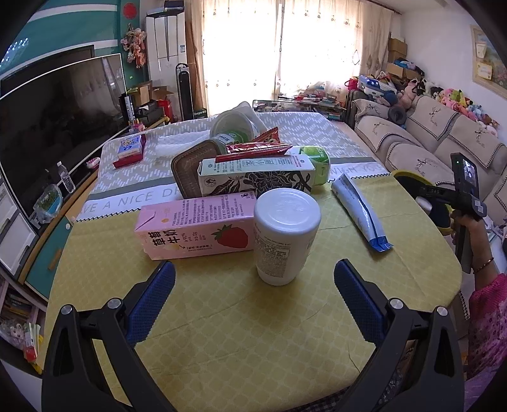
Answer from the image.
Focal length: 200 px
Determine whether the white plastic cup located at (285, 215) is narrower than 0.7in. no
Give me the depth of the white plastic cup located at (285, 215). about 5.0in
